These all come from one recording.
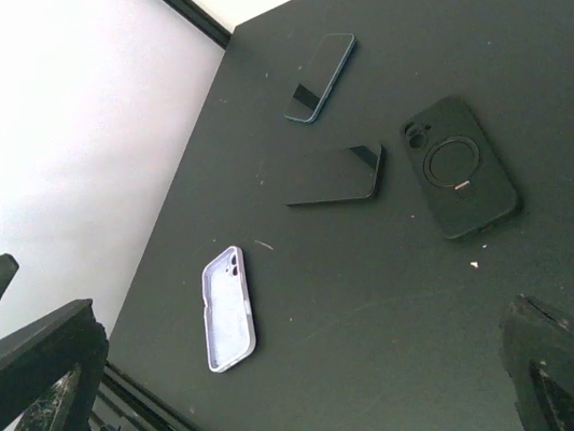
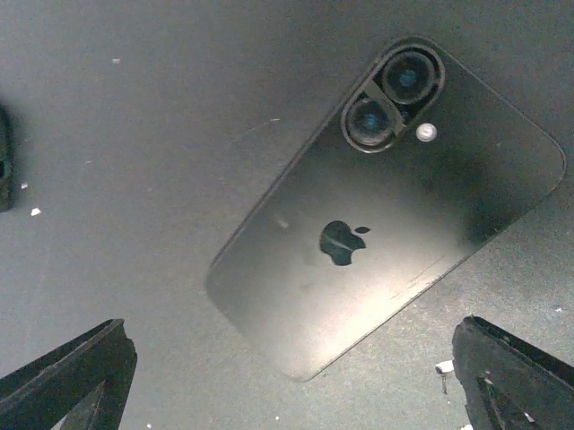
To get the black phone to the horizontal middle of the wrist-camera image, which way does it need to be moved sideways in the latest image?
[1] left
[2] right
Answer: 1
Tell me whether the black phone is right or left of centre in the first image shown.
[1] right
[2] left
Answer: 1
